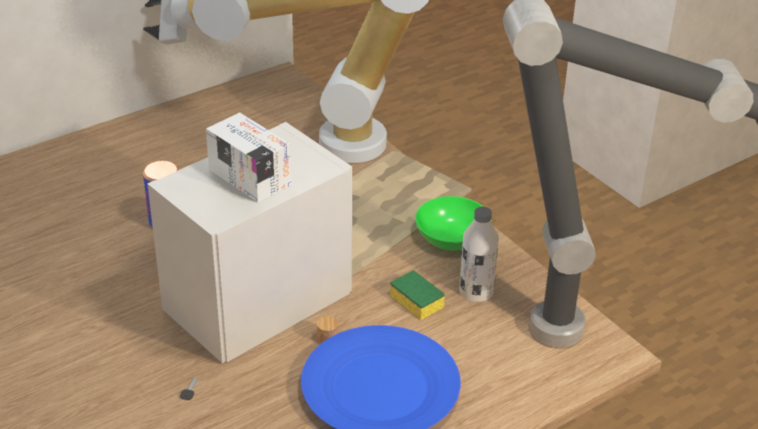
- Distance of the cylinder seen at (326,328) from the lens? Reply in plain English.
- Seen from the camera, the cylinder seen at (326,328) lies at a depth of 6.9 feet.
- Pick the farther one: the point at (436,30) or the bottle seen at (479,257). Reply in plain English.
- Between the point at (436,30) and the bottle seen at (479,257), the object deeper in the scene is the point at (436,30).
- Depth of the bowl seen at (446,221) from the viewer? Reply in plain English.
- Seen from the camera, the bowl seen at (446,221) lies at a depth of 7.8 feet.
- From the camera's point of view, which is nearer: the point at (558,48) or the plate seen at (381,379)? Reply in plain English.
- Out of the point at (558,48) and the plate seen at (381,379), closest to the camera is the point at (558,48).
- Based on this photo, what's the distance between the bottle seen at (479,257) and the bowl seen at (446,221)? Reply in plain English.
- In the real scene, the bottle seen at (479,257) and the bowl seen at (446,221) are separated by 0.8 feet, point to point.
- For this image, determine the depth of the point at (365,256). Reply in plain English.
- Measured from the camera, the point at (365,256) is 7.6 feet away.
